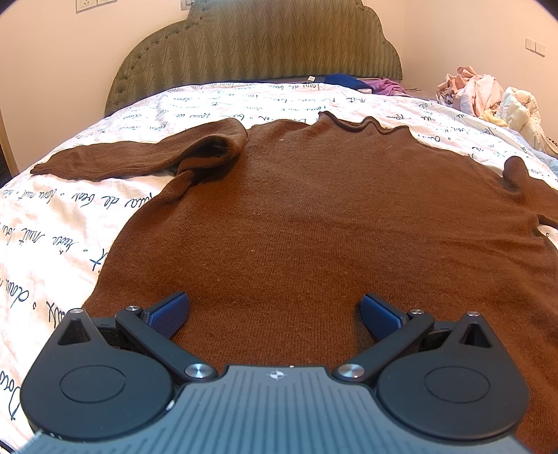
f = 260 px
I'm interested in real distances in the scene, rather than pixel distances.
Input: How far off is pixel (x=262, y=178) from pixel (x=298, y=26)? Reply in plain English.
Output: approx 130.5 centimeters
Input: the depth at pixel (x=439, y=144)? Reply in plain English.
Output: About 36.1 centimeters from the camera.
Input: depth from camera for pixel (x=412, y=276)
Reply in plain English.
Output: The depth is 15.2 centimeters.
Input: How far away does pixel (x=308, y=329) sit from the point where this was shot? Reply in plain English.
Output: About 12.9 centimeters.
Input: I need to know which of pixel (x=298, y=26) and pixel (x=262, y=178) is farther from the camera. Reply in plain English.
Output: Probably pixel (x=298, y=26).
